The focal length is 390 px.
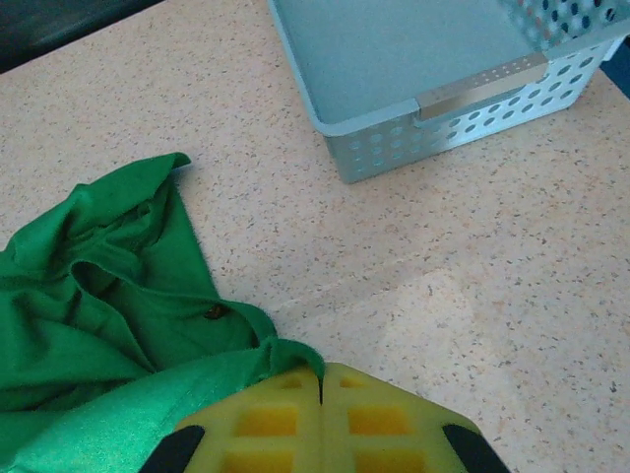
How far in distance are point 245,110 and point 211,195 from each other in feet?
0.308

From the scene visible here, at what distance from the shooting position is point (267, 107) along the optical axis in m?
0.368

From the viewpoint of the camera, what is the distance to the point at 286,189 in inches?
12.92

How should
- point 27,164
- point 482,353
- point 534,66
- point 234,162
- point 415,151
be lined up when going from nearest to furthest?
point 534,66 → point 482,353 → point 415,151 → point 234,162 → point 27,164

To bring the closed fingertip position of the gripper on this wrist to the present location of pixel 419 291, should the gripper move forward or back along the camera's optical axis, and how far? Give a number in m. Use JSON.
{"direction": "forward", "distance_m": 0.180}

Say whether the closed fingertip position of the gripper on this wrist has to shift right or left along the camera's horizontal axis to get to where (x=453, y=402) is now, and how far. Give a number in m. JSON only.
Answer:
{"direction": "right", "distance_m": 0.085}

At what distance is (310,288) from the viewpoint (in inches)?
11.45

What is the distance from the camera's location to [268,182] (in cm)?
33.5

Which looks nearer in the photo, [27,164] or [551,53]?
[551,53]

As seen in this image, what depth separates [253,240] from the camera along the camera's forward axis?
0.316 m

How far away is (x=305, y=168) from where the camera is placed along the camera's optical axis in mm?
332

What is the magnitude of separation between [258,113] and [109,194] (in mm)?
151

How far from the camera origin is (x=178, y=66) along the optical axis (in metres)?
0.418

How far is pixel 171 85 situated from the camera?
1.340 ft

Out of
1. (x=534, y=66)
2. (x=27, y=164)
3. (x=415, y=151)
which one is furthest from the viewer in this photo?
(x=27, y=164)

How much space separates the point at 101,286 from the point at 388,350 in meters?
0.235

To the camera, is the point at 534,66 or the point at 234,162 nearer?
the point at 534,66

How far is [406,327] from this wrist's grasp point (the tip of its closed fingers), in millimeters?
184

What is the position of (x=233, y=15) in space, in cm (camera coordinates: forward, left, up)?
(43.1, 9.3, 25.4)

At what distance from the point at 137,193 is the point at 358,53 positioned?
23.9 centimetres

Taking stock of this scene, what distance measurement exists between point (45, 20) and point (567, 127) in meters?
0.578

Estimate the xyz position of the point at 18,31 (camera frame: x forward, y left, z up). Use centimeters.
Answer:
(46.4, 36.2, 25.4)

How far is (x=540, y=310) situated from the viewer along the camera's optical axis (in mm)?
251

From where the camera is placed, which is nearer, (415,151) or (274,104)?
(415,151)

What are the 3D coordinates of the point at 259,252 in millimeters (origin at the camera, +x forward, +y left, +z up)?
(311, 46, -10)

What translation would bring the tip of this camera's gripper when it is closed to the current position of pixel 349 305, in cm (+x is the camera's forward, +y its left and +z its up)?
(18.6, -2.3, -1.3)

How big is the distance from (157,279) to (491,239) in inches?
10.30
